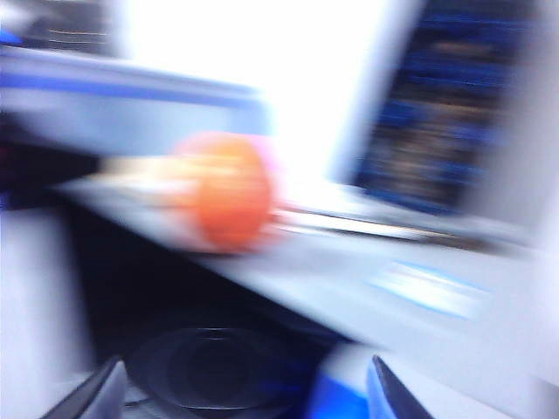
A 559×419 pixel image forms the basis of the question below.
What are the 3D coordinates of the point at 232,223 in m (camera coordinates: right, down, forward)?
(-0.029, 0.009, 0.222)

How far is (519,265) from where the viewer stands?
34.5cm

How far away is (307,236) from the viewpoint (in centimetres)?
31.8

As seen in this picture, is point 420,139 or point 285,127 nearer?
point 420,139

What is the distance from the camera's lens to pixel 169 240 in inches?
10.35

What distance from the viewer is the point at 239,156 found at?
228mm

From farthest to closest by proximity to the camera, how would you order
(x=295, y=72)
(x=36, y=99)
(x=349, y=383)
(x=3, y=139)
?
(x=295, y=72), (x=36, y=99), (x=3, y=139), (x=349, y=383)

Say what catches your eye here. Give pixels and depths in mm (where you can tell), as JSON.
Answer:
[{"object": "dark round turntable", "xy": [210, 366]}, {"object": "orange", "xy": [229, 200], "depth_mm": 219}]

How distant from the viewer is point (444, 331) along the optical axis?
0.216 meters

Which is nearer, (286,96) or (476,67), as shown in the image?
(476,67)

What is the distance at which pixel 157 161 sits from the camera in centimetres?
45.8

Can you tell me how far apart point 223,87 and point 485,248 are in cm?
59.9

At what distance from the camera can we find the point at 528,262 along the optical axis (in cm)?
35.9

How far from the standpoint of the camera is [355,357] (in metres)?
0.181

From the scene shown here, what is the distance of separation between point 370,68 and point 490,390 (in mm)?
692

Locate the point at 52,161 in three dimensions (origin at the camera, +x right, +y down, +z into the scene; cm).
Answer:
(-15.8, -3.2, 27.2)

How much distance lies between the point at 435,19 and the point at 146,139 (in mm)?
519

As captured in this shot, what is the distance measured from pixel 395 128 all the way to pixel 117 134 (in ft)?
1.473
